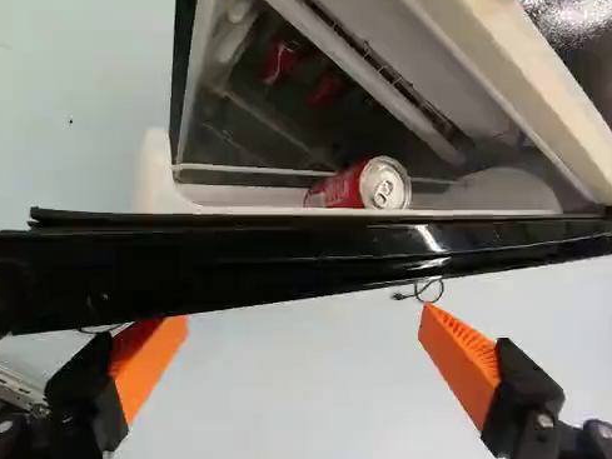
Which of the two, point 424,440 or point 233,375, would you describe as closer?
point 233,375

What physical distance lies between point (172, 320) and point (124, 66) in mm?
937

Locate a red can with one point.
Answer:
(362, 185)

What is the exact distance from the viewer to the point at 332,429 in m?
1.015

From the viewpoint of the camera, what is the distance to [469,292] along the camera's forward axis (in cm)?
138.5

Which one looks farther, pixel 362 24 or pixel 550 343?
pixel 550 343

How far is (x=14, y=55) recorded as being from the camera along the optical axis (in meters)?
0.719

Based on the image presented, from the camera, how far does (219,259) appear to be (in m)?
0.133

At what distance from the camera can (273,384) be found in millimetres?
944

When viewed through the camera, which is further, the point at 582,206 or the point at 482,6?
the point at 582,206

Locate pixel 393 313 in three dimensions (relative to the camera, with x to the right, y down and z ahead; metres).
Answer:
(0.347, 0.336, 1.185)

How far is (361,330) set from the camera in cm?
111.0

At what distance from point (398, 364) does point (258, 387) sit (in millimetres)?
573

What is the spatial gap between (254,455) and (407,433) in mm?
623

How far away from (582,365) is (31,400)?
8.485ft

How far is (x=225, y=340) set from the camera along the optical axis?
0.892 m

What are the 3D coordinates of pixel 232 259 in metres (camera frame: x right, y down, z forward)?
(-0.034, 0.014, 0.135)

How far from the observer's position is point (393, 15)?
0.959 feet
